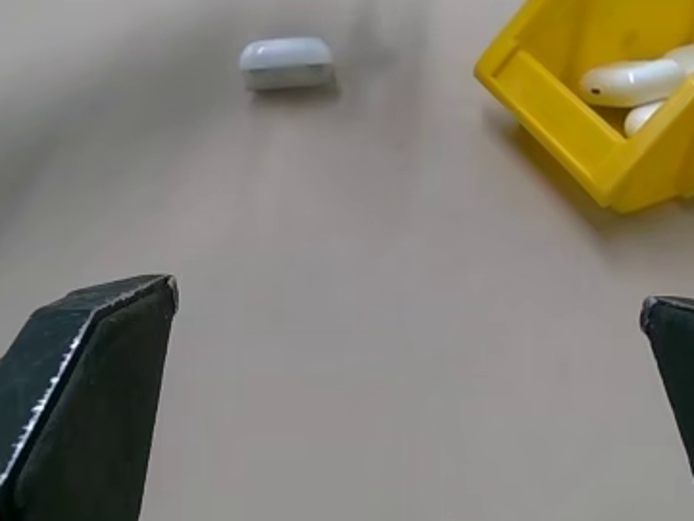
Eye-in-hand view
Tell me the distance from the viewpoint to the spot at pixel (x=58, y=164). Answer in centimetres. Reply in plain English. Estimated at 40cm.
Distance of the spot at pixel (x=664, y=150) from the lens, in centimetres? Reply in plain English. Roughly 32cm.
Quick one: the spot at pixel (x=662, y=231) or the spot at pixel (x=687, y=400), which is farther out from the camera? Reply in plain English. The spot at pixel (x=662, y=231) is more distant.
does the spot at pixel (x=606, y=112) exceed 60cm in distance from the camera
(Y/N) N
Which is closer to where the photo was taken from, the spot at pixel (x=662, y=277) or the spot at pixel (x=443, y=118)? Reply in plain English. The spot at pixel (x=662, y=277) is nearer the lens.
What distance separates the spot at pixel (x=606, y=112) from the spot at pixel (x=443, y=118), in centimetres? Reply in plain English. Around 9cm.
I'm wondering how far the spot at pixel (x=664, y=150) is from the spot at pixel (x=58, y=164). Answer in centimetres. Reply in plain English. Roughly 30cm in a straight line.
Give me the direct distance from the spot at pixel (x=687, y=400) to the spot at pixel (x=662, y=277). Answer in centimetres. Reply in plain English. The distance is about 25cm.
